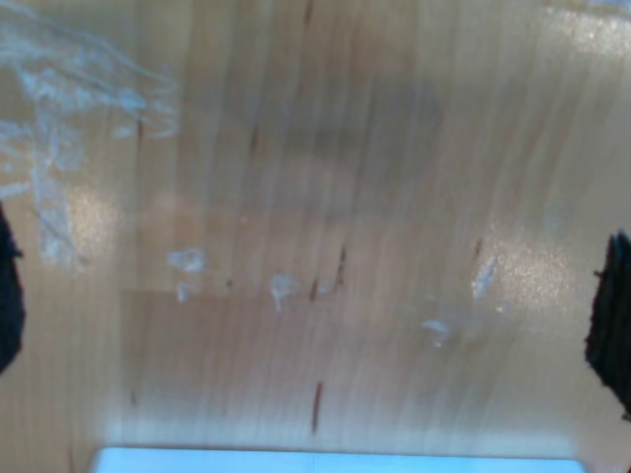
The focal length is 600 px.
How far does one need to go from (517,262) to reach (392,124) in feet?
0.171

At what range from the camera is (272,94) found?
13.4 cm

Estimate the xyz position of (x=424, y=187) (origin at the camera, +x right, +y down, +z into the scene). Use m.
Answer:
(0.025, -0.011, 0.147)

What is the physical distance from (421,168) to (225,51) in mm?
53

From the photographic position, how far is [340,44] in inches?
5.13

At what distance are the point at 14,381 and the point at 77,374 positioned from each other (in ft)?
0.057

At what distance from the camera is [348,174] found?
14.4 cm

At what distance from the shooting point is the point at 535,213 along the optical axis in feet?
0.501

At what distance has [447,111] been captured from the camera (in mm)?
139

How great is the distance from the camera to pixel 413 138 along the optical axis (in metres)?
0.141

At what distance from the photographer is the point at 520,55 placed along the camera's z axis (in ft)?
0.440

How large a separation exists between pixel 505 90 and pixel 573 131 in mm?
21

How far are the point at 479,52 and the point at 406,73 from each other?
0.054 feet

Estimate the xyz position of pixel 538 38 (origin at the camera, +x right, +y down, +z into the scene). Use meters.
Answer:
(0.047, -0.043, 0.132)

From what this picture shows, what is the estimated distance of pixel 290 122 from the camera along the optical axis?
0.451 ft

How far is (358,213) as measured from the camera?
0.490ft

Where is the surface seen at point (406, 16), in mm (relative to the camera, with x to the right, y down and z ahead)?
(18, -46, 128)

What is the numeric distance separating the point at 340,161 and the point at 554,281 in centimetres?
6.9
